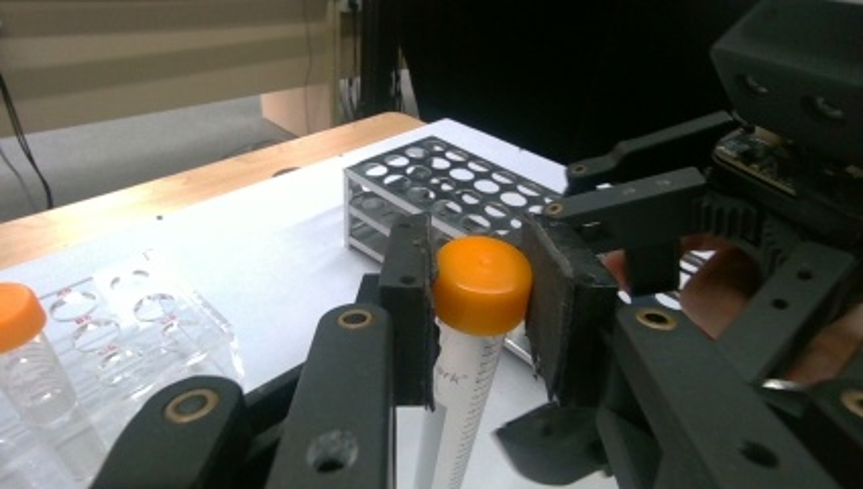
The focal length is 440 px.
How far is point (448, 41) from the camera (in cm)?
134.8
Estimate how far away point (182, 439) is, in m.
0.051
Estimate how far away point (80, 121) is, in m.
1.239
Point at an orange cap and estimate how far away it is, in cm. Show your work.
Position in the image: (23, 312)
Endpoints: (23, 286), (23, 343)
Size in the image = 343 - 286 = 57 px
Actual size ≈ 1.7 cm
Distance = focal length · actual size / size in the image = 440 · 1.7 / 57 = 13.1 cm
